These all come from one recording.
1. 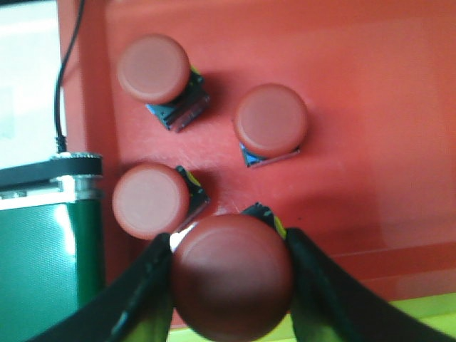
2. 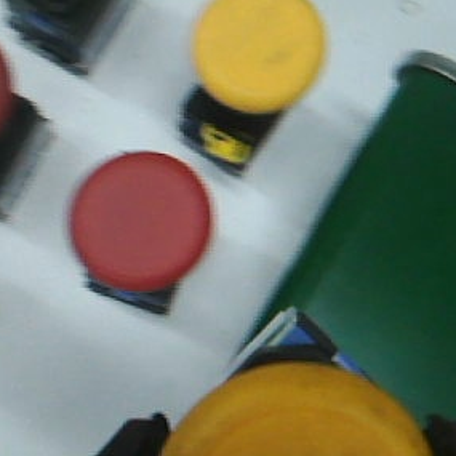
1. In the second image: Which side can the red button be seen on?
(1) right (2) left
(2) left
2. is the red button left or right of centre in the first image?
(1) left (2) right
(1) left
